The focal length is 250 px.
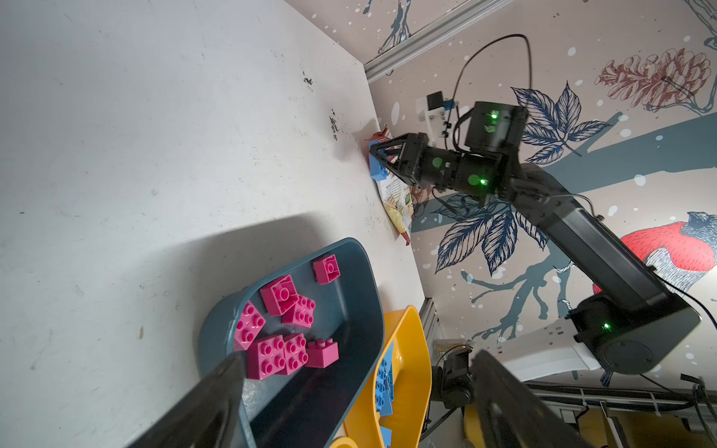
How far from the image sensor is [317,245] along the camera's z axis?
0.396m

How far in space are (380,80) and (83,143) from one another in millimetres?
775

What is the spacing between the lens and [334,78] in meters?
0.573

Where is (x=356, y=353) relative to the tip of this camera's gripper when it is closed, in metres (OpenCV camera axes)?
(-0.001, 0.131, 0.268)

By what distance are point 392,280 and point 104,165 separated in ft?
1.738

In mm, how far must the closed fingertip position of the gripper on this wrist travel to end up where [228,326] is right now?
132

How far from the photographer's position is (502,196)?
0.352 metres

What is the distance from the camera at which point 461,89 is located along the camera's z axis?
70.4 centimetres

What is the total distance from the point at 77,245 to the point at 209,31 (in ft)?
0.872

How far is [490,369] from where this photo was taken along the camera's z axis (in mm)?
83

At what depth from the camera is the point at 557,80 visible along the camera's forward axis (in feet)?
1.975

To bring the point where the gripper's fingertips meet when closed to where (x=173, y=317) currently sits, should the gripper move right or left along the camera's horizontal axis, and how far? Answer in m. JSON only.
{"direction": "left", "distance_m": 0.153}

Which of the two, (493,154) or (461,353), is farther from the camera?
(461,353)

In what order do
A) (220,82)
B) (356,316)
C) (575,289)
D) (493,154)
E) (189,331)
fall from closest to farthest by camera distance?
(189,331), (220,82), (493,154), (356,316), (575,289)

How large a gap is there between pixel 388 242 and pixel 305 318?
0.366 metres

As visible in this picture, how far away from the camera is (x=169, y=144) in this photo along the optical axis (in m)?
0.238

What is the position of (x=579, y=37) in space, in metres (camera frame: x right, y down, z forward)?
(0.505, -0.385, 0.571)

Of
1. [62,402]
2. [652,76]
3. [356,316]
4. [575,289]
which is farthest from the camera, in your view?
[575,289]

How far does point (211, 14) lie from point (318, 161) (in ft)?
0.738

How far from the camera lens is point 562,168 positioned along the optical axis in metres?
0.623

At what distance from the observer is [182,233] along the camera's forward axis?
0.230 m

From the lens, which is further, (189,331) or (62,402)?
(189,331)

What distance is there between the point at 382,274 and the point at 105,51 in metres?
0.511

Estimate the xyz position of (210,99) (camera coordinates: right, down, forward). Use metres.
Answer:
(-0.167, -0.127, 0.287)

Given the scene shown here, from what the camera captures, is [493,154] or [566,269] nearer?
[493,154]

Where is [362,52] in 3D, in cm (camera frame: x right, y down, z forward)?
(1.3, -44.5, 72.0)

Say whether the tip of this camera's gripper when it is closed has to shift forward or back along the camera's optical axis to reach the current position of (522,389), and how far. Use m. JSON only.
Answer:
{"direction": "back", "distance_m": 0.021}
